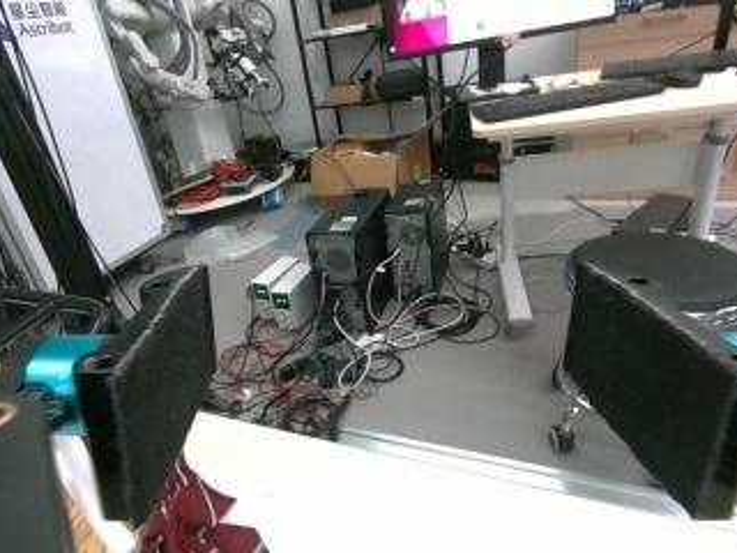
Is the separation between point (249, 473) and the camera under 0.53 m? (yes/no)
yes
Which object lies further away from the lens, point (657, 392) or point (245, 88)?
point (245, 88)
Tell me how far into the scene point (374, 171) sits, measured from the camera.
about 2.45 m
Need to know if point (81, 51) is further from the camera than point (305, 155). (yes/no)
no
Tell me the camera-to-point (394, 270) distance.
about 1.70 m
